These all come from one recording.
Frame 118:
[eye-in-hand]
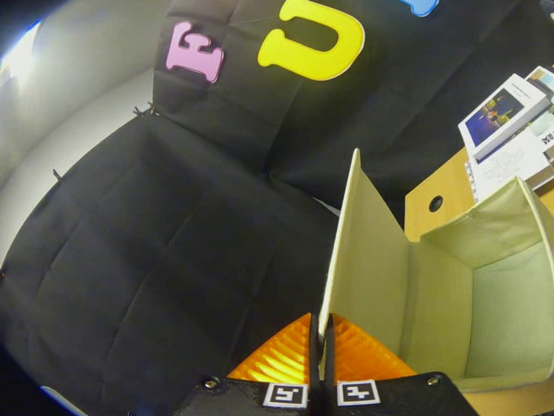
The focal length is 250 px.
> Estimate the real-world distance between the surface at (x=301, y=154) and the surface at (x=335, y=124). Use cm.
20.8
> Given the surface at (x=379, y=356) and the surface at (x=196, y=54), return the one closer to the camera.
surface at (x=379, y=356)
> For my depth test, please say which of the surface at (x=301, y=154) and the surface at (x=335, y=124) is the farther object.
surface at (x=301, y=154)
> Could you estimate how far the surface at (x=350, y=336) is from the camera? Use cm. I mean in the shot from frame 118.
10.4
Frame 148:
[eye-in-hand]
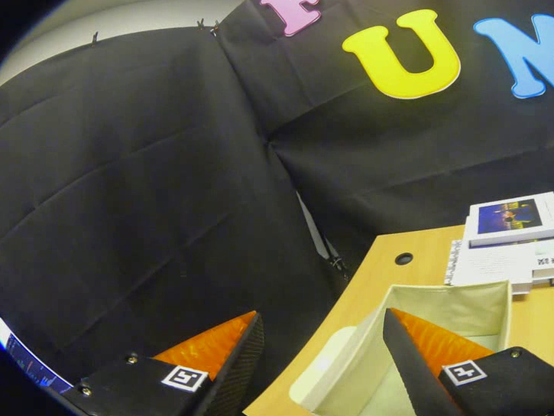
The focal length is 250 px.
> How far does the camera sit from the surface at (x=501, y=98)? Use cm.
41.5
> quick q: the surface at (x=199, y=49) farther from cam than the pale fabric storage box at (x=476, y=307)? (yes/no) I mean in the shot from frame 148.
Yes
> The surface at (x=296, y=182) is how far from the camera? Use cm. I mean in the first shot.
109.6
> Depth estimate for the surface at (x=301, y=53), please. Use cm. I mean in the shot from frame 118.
65.2
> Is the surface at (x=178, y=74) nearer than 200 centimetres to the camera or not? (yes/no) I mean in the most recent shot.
Yes
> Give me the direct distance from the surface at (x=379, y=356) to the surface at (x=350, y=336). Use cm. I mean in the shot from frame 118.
2.2
